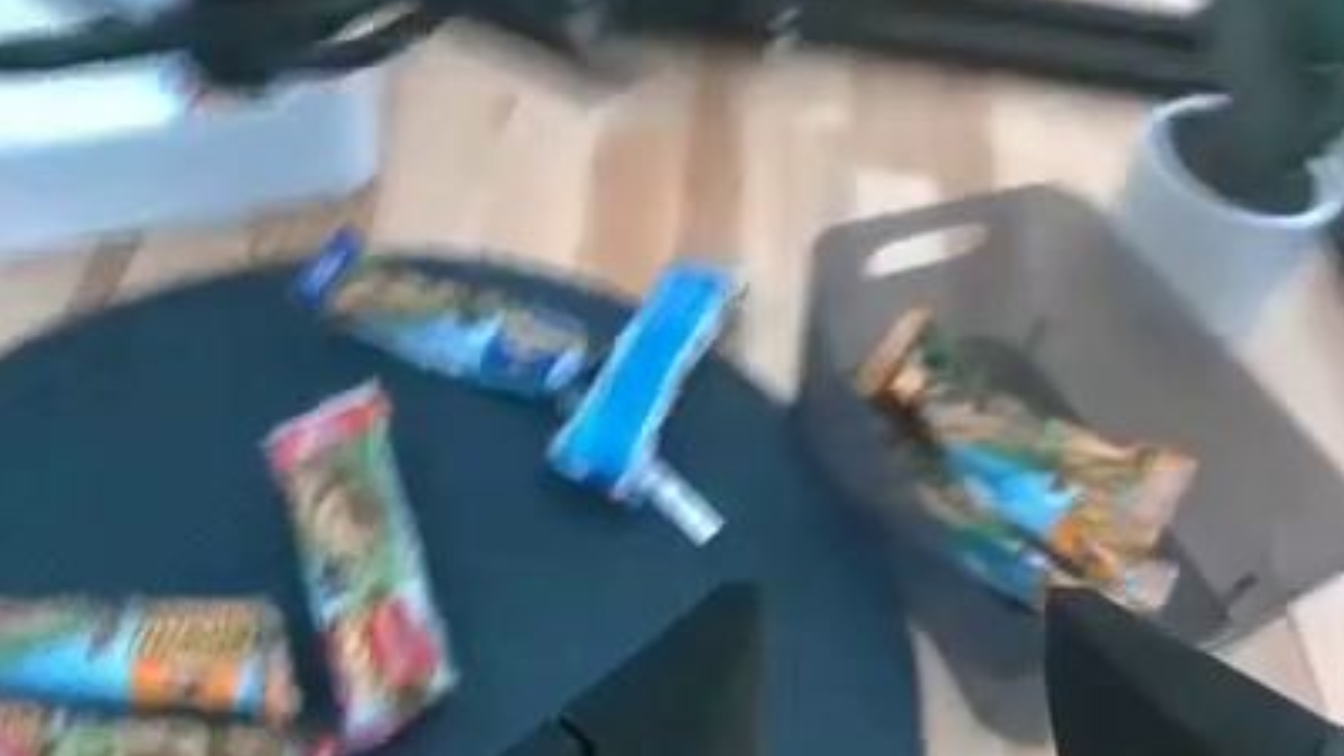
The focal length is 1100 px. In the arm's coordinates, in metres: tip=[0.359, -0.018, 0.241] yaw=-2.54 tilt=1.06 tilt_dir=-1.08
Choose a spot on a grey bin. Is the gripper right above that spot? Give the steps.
Grey bin: at (1140, 431)
Spot straight below the gripper: below the picture
Gap right in the picture ≈ 0.175 m
Gap up in the picture ≈ 0.236 m
Picture right, in the arm's axes = (cos(yaw), sin(yaw)) = (cos(-2.54), sin(-2.54)) = (-0.824, -0.566)
Picture up, in the arm's axes = (-sin(yaw), cos(yaw)) = (0.566, -0.824)
Move = gap right × picture right + gap up × picture up = 0.175 × (-0.824, -0.566) + 0.236 × (0.566, -0.824) = (-0.011, -0.294) m
Goal = tip + move = (0.359, -0.018) + (-0.011, -0.294) = (0.348, -0.312) m
Distance to move = √((-0.011)² + (-0.294)²) = 0.294 m
Lined up (within 0.02 m)? 0.294 ≥ 0.02, so no
